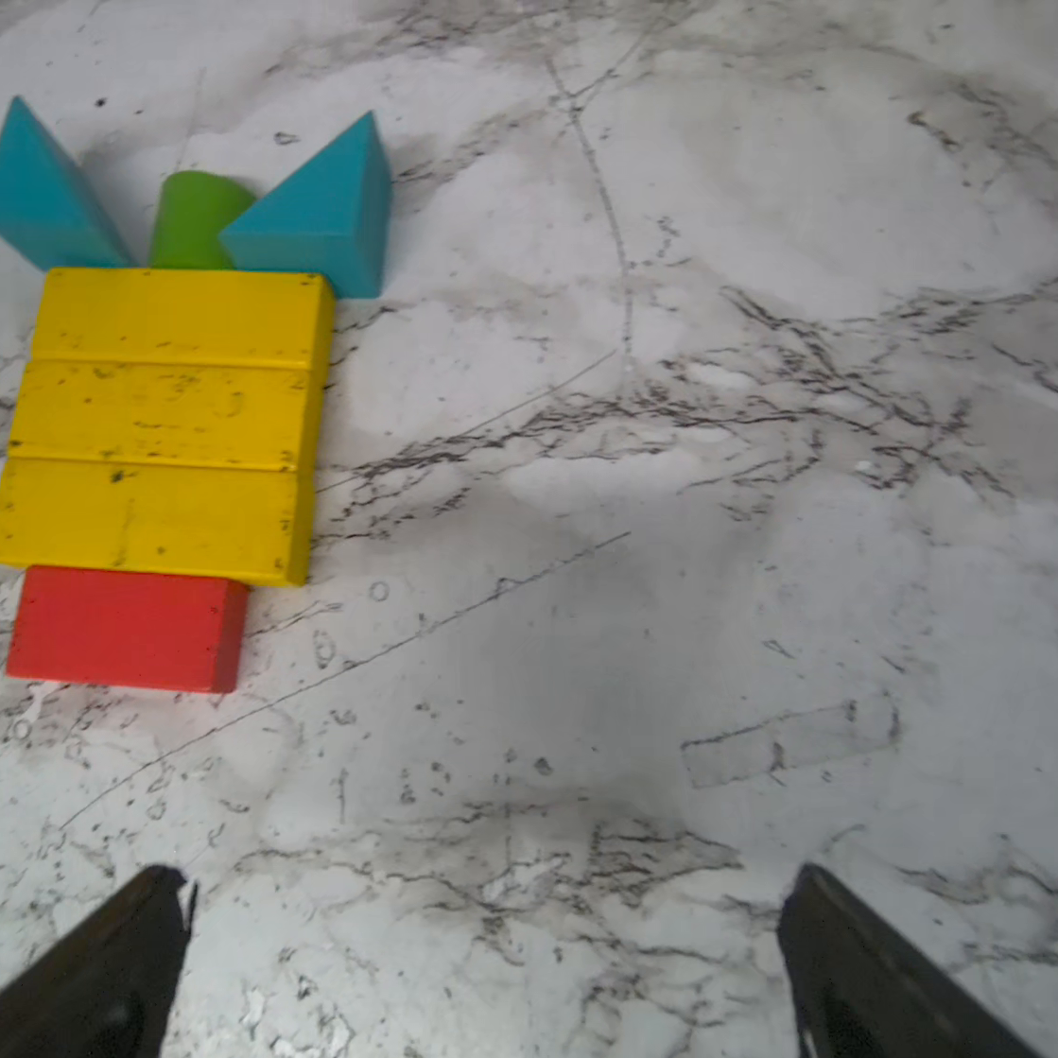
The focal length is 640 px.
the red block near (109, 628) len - 2.5 inches.
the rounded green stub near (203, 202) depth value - 8.0 inches.
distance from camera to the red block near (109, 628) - 7.0 inches.
